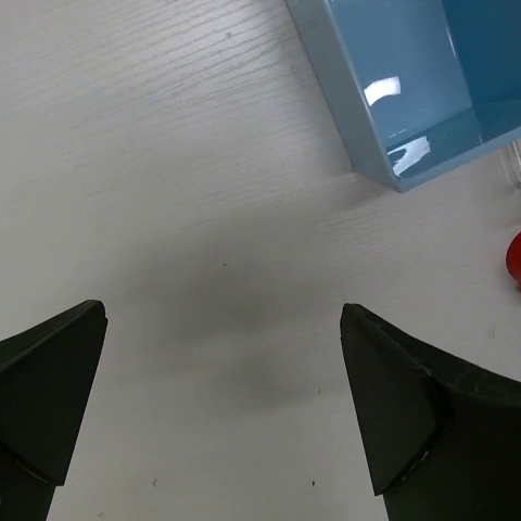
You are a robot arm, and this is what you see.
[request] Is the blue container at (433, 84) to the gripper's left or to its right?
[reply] Right
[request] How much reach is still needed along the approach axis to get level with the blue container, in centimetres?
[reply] Around 13.4 cm
